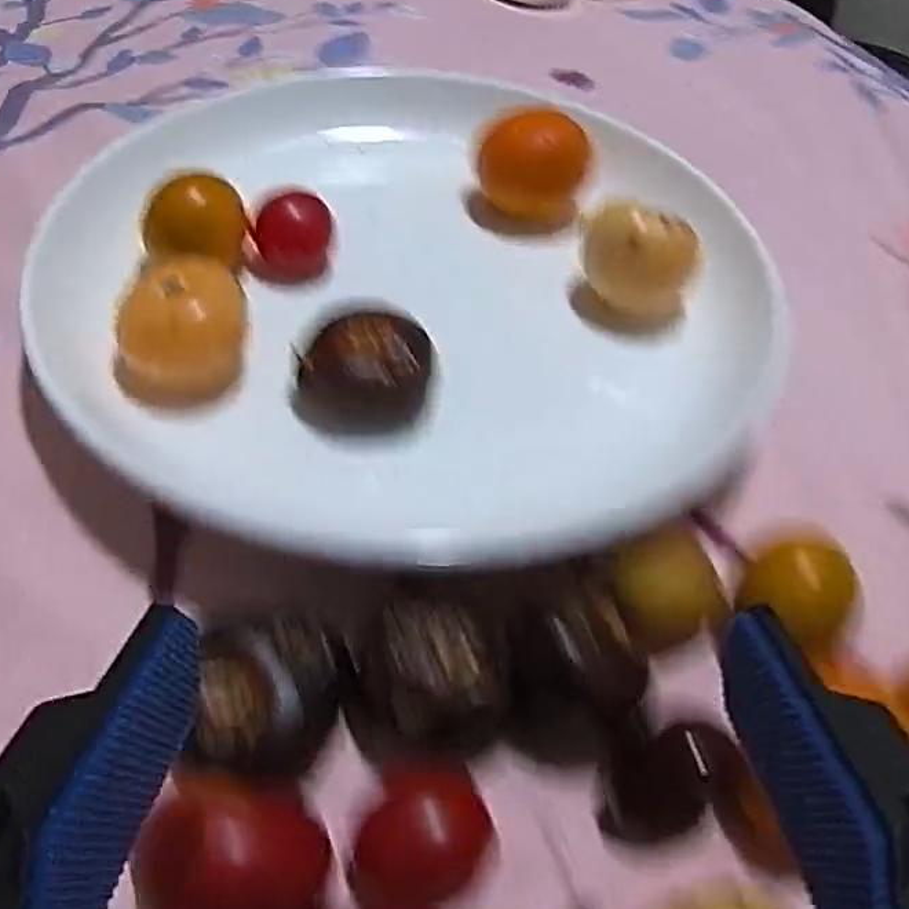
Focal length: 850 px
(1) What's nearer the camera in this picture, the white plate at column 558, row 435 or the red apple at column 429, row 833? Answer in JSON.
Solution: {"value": "red apple"}
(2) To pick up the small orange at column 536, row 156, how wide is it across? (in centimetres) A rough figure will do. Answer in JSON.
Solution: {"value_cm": 4}
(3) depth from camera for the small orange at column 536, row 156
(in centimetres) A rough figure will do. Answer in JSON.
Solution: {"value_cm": 31}
